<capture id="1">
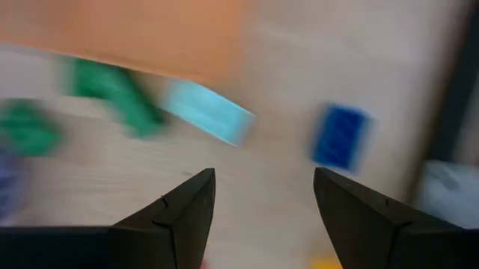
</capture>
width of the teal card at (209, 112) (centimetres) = 3.3
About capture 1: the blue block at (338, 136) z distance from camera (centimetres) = 19.8
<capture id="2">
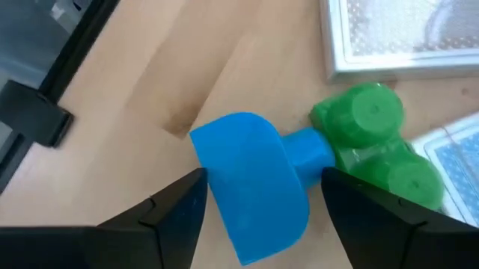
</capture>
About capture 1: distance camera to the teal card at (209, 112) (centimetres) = 20.3
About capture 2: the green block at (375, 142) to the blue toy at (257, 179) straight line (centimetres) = 5.2
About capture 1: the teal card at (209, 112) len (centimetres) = 8.4
